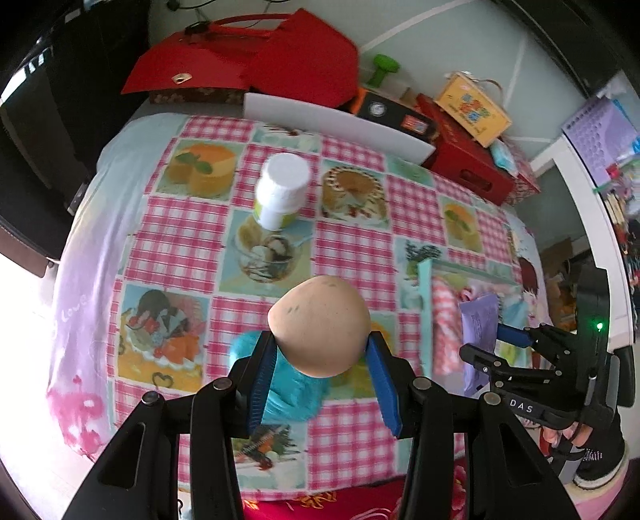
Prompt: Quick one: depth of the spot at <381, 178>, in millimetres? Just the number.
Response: 401

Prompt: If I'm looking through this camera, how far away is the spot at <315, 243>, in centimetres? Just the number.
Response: 33.3

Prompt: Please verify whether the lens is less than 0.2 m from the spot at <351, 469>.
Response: No.

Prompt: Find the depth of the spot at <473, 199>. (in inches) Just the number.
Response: 18.9

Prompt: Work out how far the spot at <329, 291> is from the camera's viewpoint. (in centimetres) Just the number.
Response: 10.9

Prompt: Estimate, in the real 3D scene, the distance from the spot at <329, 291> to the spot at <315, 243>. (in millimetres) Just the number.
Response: 230

